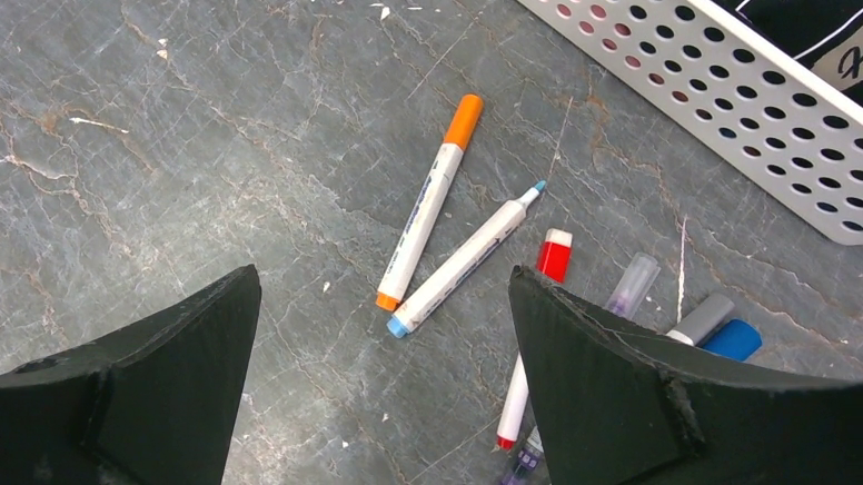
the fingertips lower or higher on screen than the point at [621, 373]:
higher
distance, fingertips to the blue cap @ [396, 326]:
9.6 cm
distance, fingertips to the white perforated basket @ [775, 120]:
19.5 cm
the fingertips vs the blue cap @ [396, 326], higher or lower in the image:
higher
